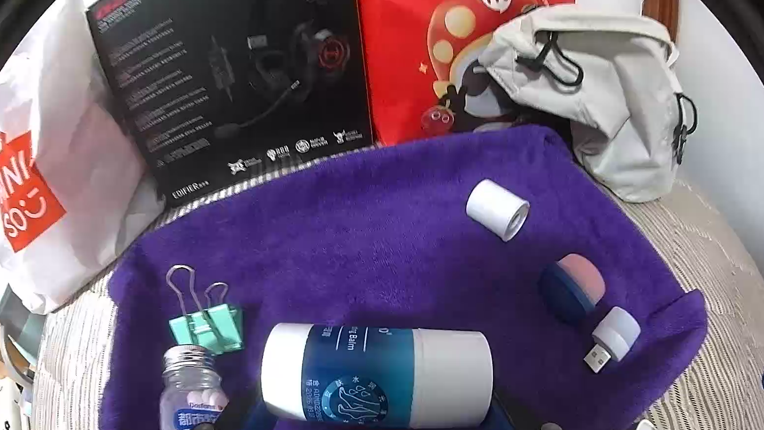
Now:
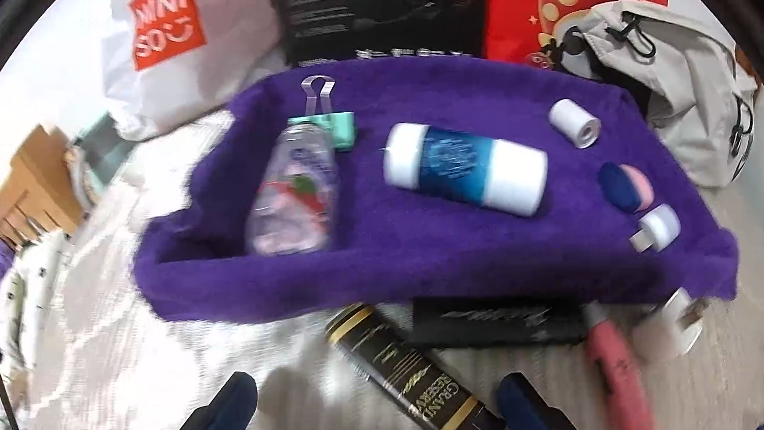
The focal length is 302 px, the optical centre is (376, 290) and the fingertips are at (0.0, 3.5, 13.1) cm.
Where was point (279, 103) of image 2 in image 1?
[156, 284]
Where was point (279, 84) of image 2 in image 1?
[151, 254]
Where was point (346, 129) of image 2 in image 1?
[230, 326]
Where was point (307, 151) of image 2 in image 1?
[191, 412]
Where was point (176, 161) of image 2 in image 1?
[84, 351]
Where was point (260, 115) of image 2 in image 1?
[141, 308]
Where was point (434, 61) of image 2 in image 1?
[315, 169]
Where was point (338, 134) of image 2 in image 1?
[224, 334]
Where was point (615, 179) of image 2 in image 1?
[559, 290]
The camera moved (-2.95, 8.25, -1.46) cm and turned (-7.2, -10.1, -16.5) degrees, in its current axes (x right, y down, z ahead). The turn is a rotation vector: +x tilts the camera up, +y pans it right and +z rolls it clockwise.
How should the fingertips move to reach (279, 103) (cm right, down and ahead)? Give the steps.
In image 1: (156, 284)
Lens distortion: too large to triangulate
Depth by eye ≈ 19.7 cm
Right of the camera ≈ -7.7 cm
Down from the camera ≈ -14.8 cm
From the fingertips = (right, down, depth) - fingertips = (-7.7, -14.8, 19.7) - (0.0, 3.5, 13.1) = (-7.7, -18.3, 6.6) cm
Is that point where the fingertips would close? no
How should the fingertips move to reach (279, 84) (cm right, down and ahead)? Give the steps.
In image 1: (151, 254)
Lens distortion: too large to triangulate
Depth by eye ≈ 19.7 cm
Right of the camera ≈ -8.0 cm
Down from the camera ≈ -17.0 cm
From the fingertips = (right, down, depth) - fingertips = (-8.0, -17.0, 19.7) - (0.0, 3.5, 13.1) = (-8.0, -20.5, 6.6) cm
Is that point where the fingertips would close? no
